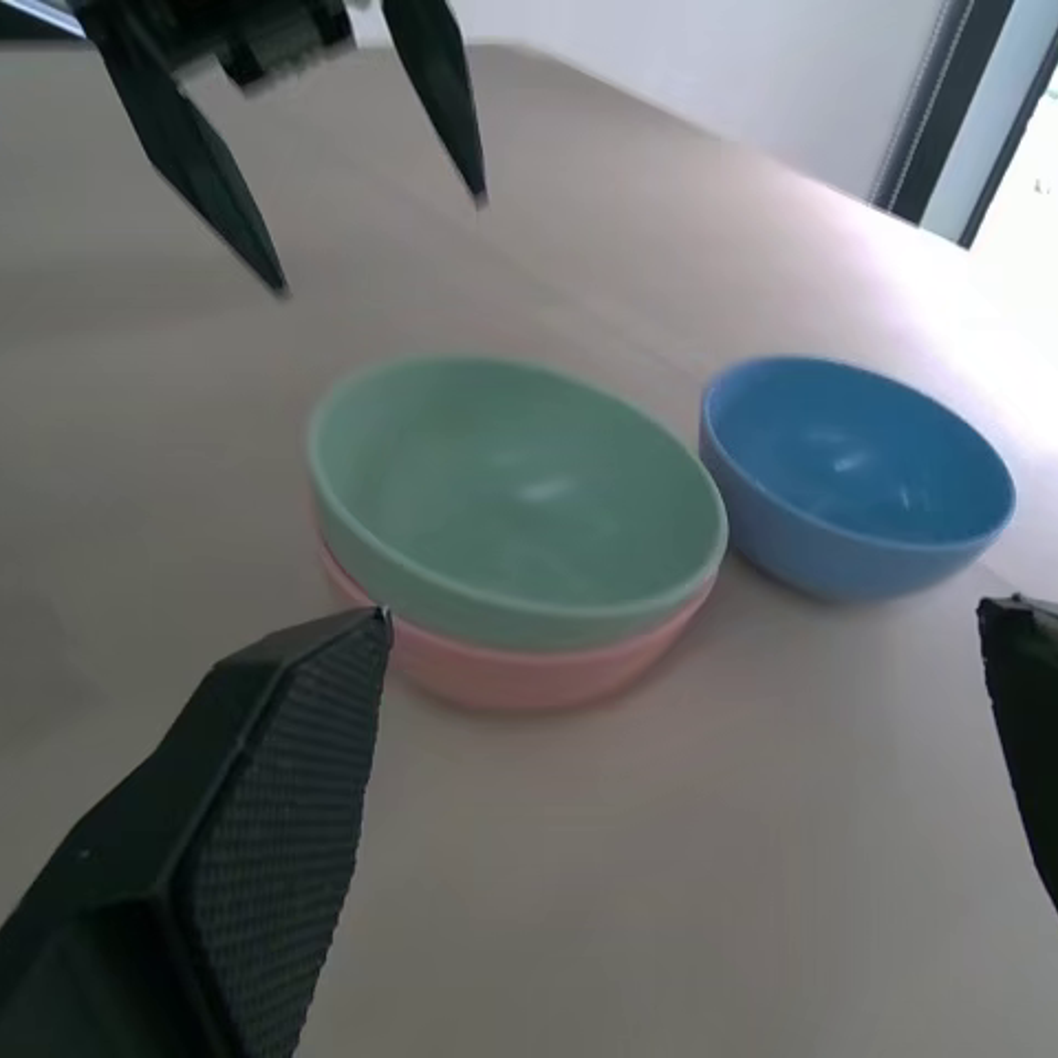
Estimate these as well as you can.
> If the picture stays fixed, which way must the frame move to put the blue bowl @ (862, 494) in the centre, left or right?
right
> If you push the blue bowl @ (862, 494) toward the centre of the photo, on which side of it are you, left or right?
right
